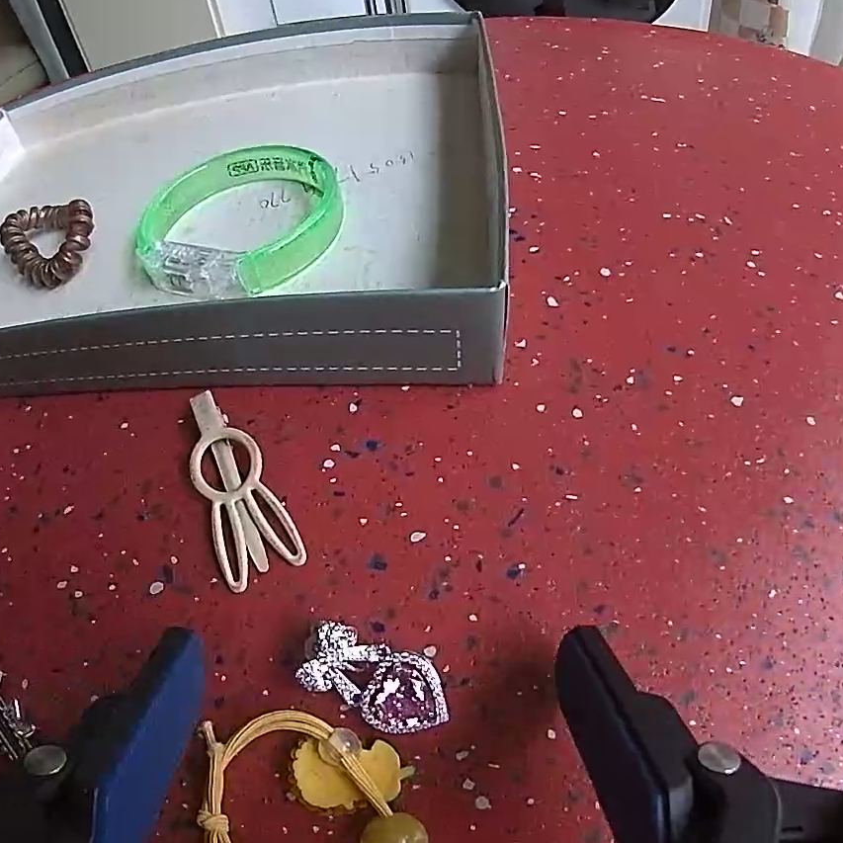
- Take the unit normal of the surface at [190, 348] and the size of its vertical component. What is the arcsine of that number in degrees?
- approximately 1°
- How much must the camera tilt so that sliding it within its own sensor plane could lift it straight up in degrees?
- approximately 56°
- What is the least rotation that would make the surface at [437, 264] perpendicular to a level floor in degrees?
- approximately 90°
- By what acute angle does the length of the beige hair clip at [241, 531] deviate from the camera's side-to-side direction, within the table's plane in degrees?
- approximately 62°
